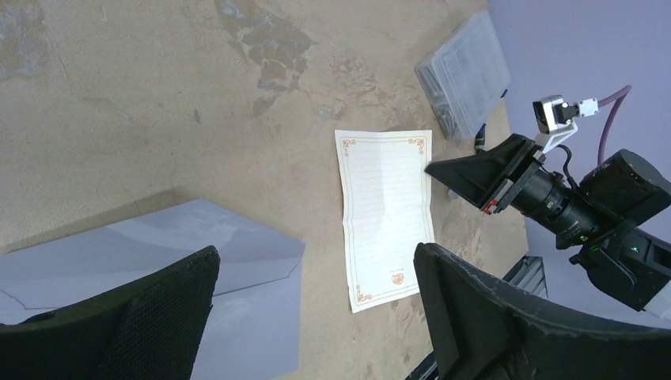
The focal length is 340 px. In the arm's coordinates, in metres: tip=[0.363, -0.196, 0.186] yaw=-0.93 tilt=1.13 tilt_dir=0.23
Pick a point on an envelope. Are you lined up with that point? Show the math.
Envelope: pixel (59, 272)
Where the gripper would land if lowered straight down: (194, 243)
Gap right in the image ~ -0.085 m
Gap up in the image ~ -0.019 m
Image right, in the arm's axes = (cos(yaw), sin(yaw)) = (cos(-0.93), sin(-0.93)) = (0.598, -0.802)
Image up, in the arm's axes = (-sin(yaw), cos(yaw)) = (0.802, 0.598)
Move = gap right * image right + gap up * image up = -0.085 * (0.598, -0.802) + (-0.019) * (0.802, 0.598) = (-0.066, 0.057) m
Target = tip + move = (0.363, -0.196) + (-0.066, 0.057) = (0.297, -0.139) m
Distance to move = sqrt((-0.066)**2 + 0.057**2) = 0.087 m
Lined up (within 0.02 m)? 0.087 >= 0.02, so no
